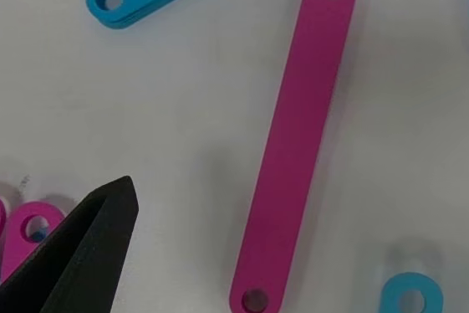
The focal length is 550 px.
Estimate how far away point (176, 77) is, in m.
0.20
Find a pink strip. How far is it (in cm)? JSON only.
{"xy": [305, 94], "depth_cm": 18.8}
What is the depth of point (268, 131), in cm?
19.4
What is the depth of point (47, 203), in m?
0.18
